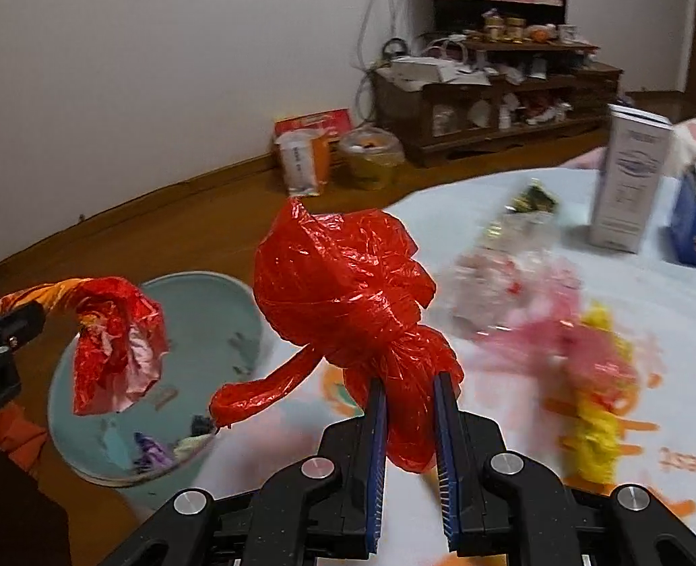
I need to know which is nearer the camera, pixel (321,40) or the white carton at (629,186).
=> white carton at (629,186)
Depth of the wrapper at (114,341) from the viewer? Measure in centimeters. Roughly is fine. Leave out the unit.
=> 17
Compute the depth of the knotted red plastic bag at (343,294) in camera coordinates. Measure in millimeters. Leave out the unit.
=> 122
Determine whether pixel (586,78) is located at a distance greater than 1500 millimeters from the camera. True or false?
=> True.
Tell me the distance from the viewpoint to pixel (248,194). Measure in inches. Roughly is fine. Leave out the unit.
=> 73
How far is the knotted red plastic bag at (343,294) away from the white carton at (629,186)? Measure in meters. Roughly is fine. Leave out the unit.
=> 0.31
